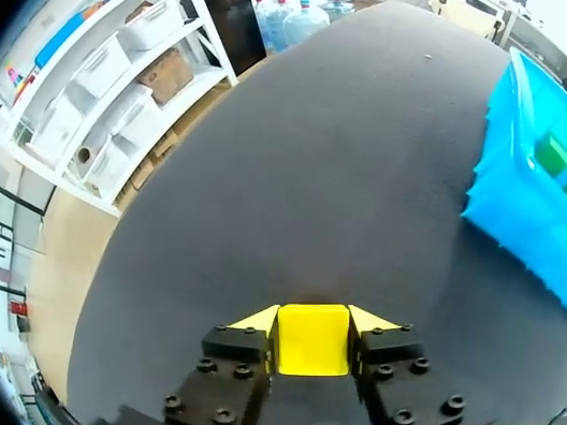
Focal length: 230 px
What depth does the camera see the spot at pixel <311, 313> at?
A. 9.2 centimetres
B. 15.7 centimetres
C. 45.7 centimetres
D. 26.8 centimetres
A.
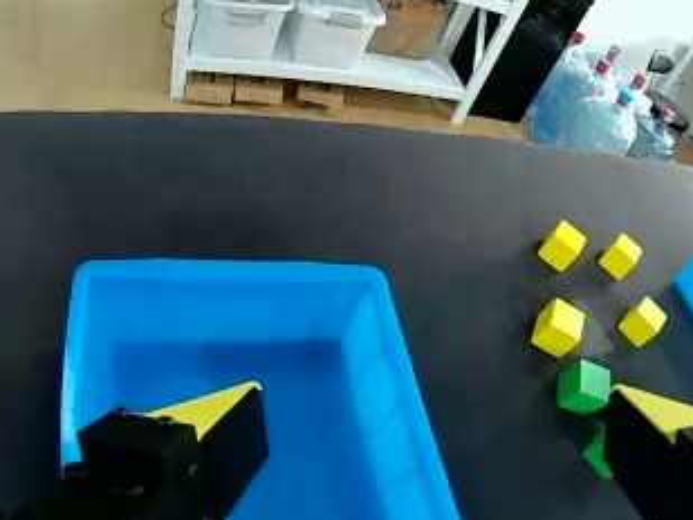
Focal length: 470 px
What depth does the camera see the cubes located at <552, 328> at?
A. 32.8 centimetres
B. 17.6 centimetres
A.
